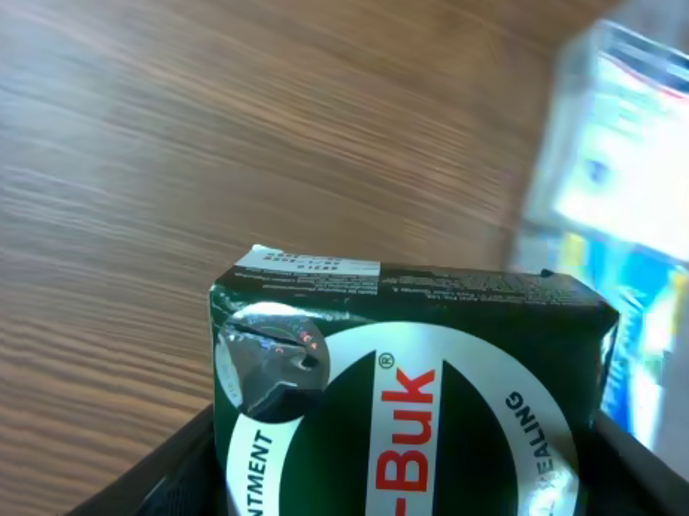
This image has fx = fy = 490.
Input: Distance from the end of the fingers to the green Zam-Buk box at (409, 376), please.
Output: The fingertips are 2.9 cm from the green Zam-Buk box at (409, 376).
